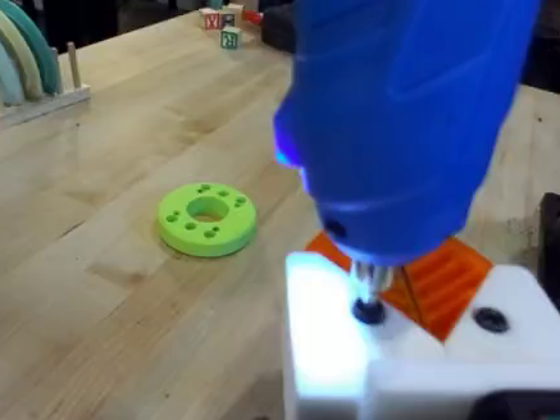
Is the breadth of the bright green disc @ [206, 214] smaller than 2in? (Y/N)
N

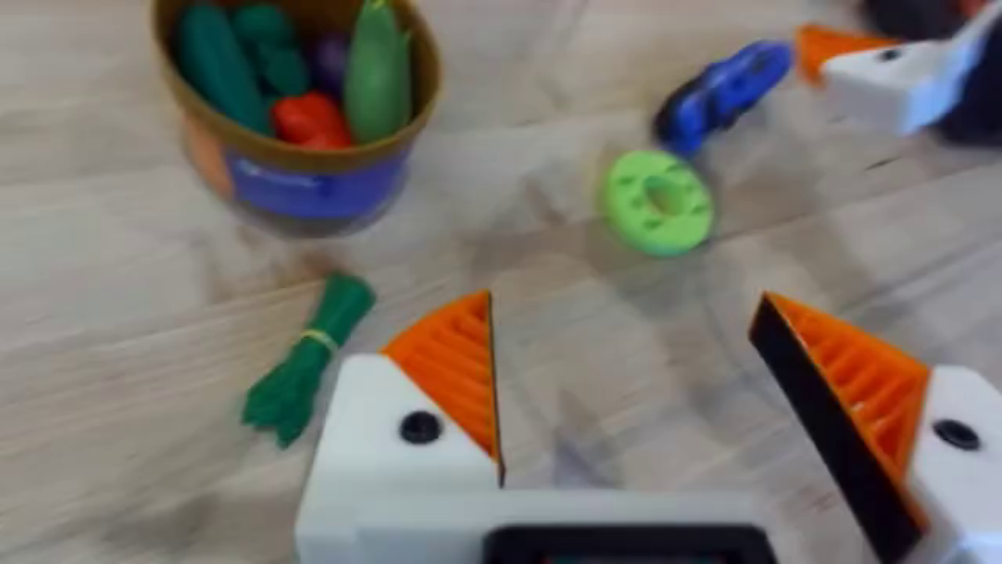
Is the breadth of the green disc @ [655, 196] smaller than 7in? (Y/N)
Y

